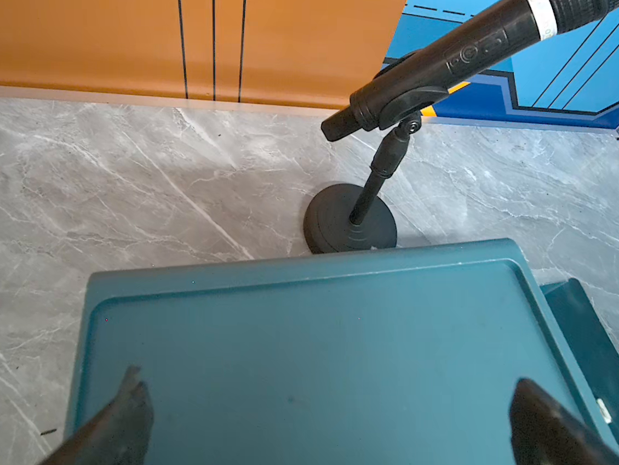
### You're trying to reach the microphone stand @ (347, 221). Move left or right?
Right.

### From this vantage point, how far off is the microphone stand @ (347, 221)? (in mm)
About 434 millimeters.

